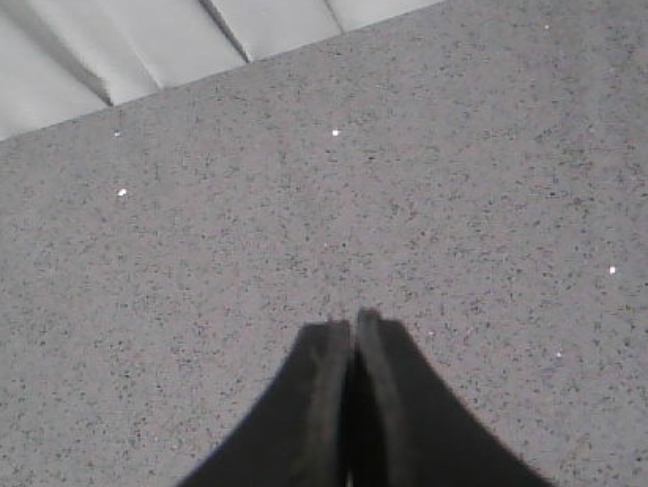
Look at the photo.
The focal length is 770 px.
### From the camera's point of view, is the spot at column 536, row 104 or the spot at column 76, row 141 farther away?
spot at column 76, row 141

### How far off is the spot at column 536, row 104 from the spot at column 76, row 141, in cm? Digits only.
41.2

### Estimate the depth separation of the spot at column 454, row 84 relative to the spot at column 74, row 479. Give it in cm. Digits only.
8.6

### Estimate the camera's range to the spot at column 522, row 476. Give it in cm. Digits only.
7.4

